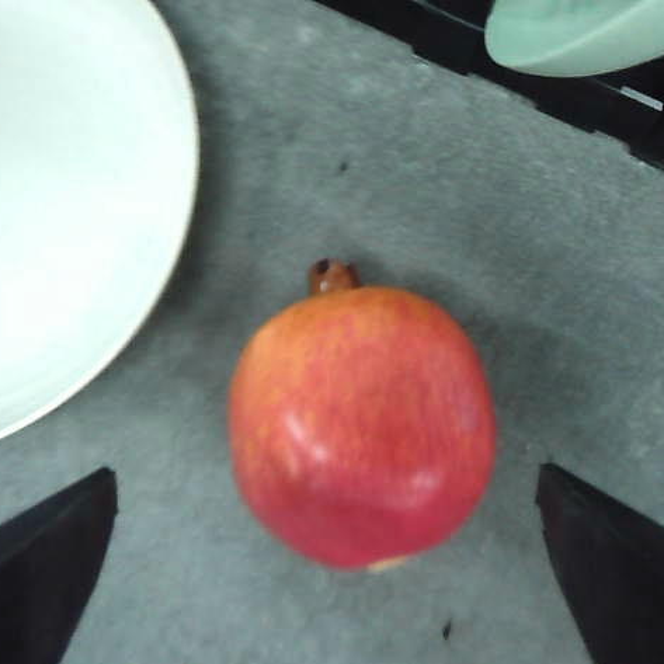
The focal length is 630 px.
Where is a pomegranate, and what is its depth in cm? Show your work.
Pixel: (361, 410)
Endpoints: (297, 552), (423, 299)
Apparent size = √((423 - 297)² + (552 - 299)²) = 283 px
Real size ≈ 7.4 cm
Distance = focal length × real size / apparent size = 630 × 7.4 / 283 = 16.5 cm
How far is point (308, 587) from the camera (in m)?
0.216
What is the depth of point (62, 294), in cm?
23.5
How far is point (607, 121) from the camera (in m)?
0.230
